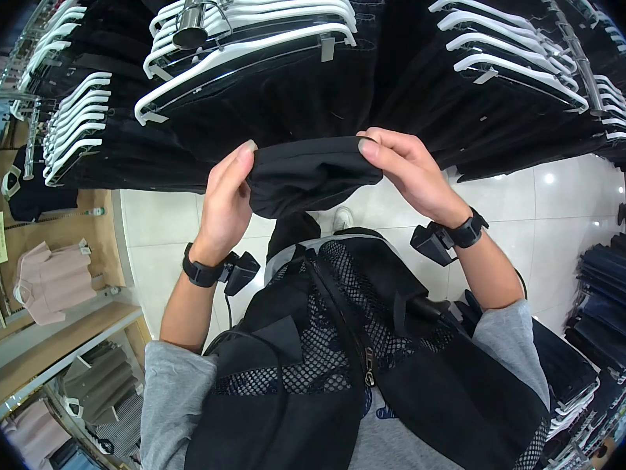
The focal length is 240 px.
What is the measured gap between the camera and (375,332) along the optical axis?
0.242m

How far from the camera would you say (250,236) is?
1371 mm

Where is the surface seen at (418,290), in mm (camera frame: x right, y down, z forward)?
(157, 82, 326)

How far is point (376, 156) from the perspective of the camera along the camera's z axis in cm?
20.5

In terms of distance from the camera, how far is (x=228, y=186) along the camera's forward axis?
20.9 cm

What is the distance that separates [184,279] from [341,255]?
22.7 cm

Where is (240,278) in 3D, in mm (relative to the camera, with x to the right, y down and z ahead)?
(-94, 57, 299)

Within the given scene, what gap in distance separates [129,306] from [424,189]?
2.314 m

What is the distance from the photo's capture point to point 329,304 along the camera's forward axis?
30.1 cm

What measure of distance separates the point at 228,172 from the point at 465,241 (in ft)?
0.929

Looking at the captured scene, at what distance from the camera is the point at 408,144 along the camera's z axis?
0.737 ft

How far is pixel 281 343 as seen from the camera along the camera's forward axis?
249 mm

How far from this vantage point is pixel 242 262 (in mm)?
298

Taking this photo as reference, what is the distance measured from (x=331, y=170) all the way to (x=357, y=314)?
171 millimetres

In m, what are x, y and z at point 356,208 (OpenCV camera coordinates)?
(0.241, -0.145, 1.315)

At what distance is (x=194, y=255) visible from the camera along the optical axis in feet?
0.861

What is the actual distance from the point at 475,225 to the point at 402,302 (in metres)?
0.133
